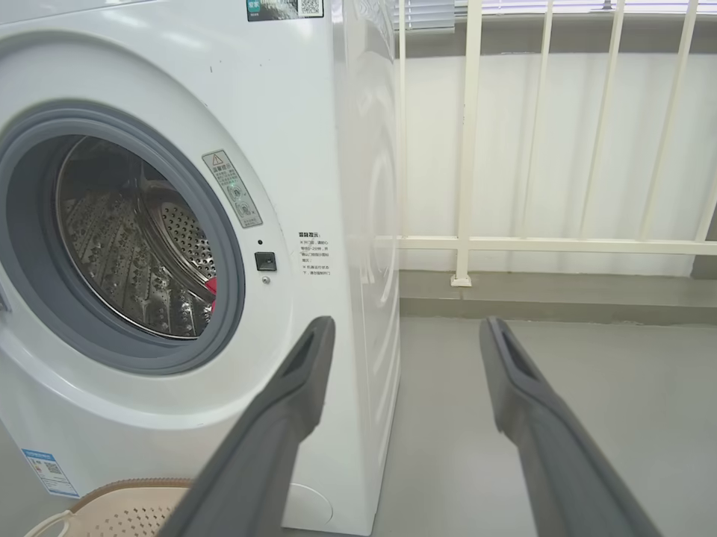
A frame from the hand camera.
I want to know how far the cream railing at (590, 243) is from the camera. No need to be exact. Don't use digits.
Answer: One hundred ten centimetres
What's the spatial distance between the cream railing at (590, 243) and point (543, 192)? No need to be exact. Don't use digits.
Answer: Twenty-two centimetres
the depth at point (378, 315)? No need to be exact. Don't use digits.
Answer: Fifty-three centimetres
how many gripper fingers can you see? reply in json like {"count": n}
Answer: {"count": 2}
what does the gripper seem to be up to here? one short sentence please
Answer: it looks like it's doing laundry, probably unloading or loading the open front-loading washer.
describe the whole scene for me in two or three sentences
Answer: a white front-loading washing machine stands on the left with its drum open and a bit of something red inside, and part of a beige basket with holes sits below it. on the right there's a plain grey floor leading to a cream metal railing in front of a white wall or panel. two grey gripper fingers reach in from the bottom of the view.
